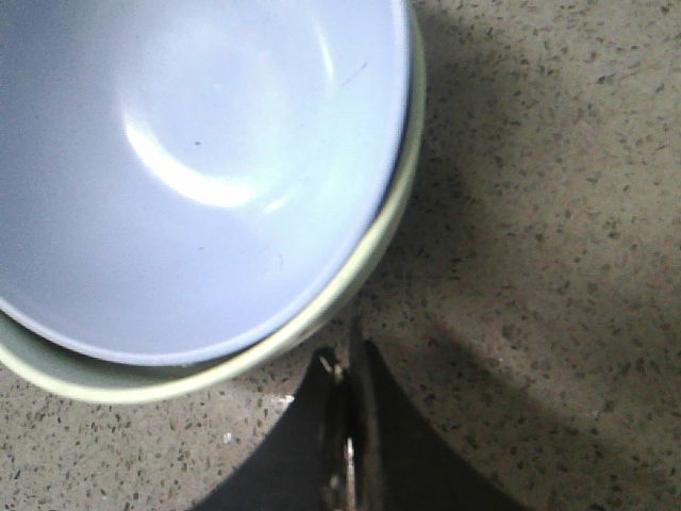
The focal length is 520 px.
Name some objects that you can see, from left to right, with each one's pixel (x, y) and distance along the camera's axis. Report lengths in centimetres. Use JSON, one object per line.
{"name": "light green bowl", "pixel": [47, 365], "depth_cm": 12.2}
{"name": "light blue bowl", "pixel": [180, 180], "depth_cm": 16.1}

